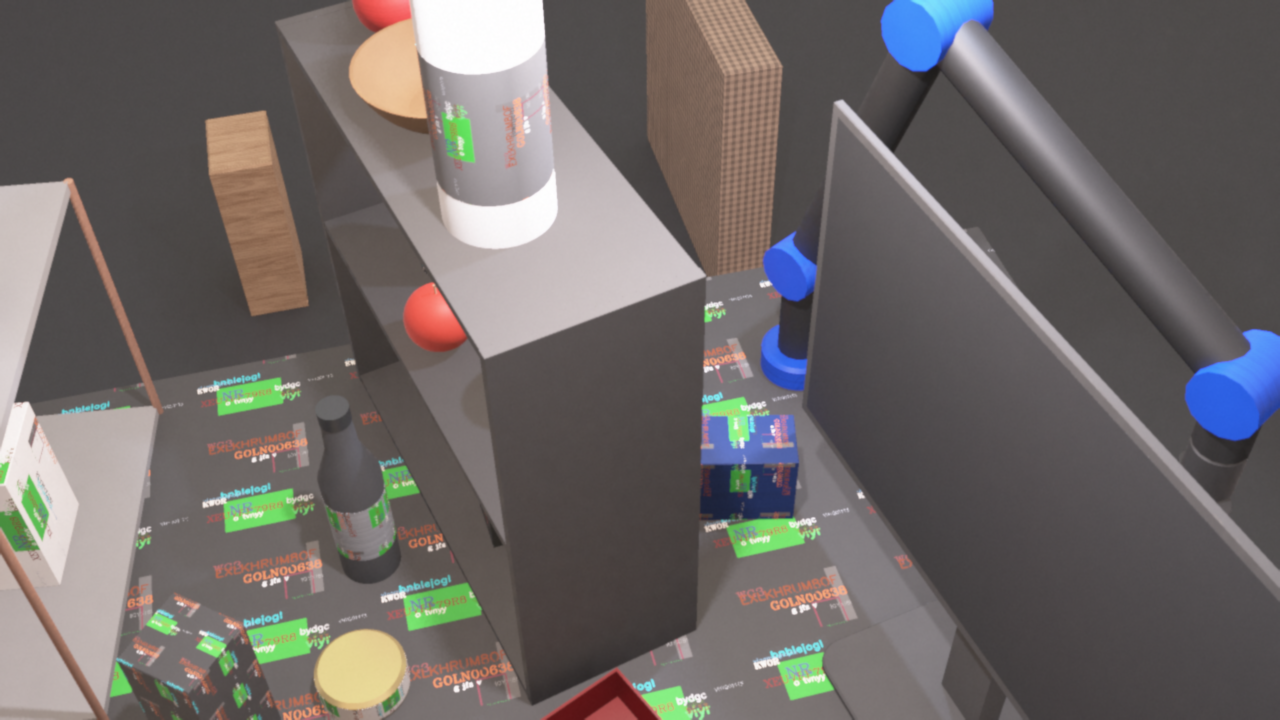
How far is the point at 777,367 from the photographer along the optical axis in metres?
1.546

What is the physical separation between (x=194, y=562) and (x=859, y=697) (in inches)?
26.58

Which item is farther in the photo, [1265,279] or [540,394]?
[1265,279]

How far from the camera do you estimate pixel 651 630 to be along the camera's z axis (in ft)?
4.294

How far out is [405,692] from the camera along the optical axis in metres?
1.296

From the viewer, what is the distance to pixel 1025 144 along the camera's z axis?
1.132m

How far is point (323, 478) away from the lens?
1293 mm

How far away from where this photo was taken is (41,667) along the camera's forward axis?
1.319 m

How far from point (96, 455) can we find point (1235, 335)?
113.5cm

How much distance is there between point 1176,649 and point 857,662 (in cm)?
44.3

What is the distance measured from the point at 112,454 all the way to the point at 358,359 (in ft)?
0.916

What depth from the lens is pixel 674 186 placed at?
2999 millimetres

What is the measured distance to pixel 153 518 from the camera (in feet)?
4.766

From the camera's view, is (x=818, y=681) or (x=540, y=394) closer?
(x=540, y=394)

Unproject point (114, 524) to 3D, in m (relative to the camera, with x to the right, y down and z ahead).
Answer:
(-0.541, 0.169, 1.435)

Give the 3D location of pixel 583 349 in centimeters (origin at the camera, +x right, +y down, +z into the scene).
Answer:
(-4.1, -0.8, 100.1)
